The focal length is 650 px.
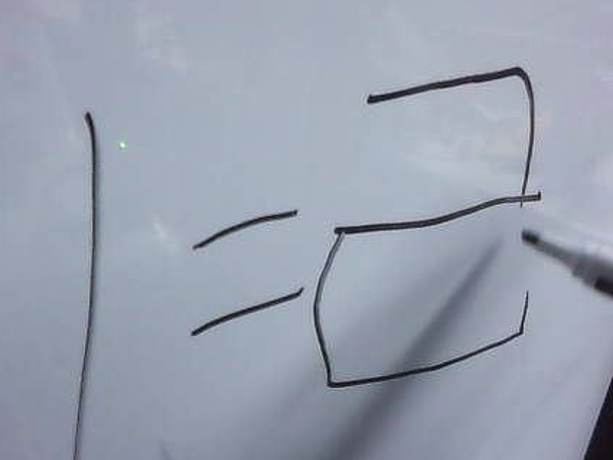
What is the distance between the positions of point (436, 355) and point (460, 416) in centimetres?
4.4

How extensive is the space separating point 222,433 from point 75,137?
109 millimetres

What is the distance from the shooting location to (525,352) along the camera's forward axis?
292 millimetres

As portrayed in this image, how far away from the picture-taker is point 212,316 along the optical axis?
18.8cm

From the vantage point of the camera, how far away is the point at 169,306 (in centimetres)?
17.8

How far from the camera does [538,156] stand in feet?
0.794

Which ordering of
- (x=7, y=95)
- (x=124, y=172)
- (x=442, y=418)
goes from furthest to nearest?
(x=442, y=418)
(x=124, y=172)
(x=7, y=95)

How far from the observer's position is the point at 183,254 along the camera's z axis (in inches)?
6.85

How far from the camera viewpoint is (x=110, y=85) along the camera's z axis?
0.480 ft

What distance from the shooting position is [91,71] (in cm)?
14.3

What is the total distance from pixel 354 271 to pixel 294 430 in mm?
61

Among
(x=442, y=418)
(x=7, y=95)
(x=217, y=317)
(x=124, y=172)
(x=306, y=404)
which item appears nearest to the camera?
(x=7, y=95)

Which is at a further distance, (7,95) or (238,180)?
(238,180)

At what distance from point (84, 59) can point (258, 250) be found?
7.2cm

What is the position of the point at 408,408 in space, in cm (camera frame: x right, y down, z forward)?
(4.0, 7.1, 26.0)

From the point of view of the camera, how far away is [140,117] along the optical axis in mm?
153

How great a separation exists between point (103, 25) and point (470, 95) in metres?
0.119

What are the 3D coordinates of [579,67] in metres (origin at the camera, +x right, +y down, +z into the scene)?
(0.095, -0.057, 0.235)

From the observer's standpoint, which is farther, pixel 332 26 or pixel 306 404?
pixel 306 404

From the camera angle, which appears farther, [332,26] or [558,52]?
[558,52]

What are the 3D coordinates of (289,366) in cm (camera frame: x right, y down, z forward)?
(-0.6, 4.5, 21.3)

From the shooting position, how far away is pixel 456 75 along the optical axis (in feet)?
0.670
